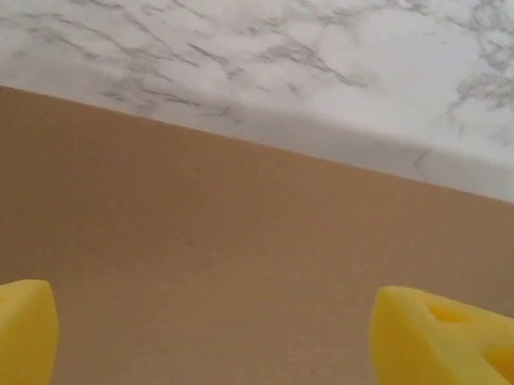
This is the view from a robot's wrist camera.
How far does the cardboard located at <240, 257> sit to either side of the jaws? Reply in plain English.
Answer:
0.3 inches to the right, more or less.
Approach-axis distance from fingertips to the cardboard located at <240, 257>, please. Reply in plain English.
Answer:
Roughly 3.0 inches ahead of the tips.
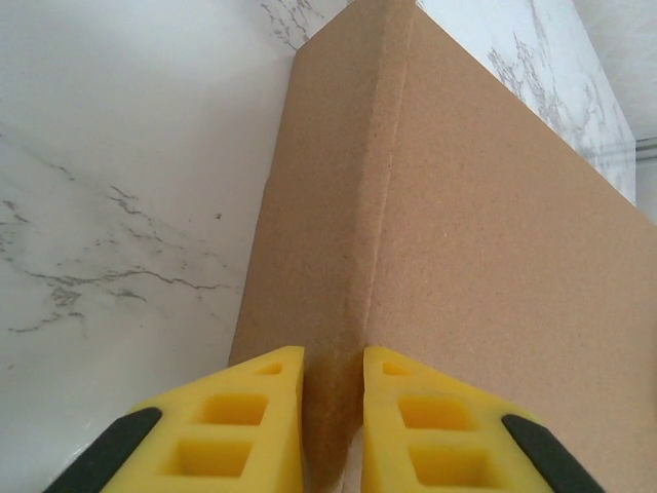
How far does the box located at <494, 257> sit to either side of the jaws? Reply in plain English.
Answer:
2.1 inches to the right, more or less.
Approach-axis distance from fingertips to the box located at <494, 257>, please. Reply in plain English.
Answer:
Roughly 1.8 inches ahead of the tips.
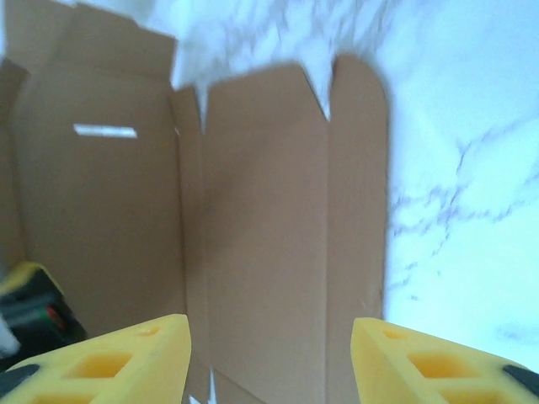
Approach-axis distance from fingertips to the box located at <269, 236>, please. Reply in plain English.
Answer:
Roughly 7.6 inches ahead of the tips.
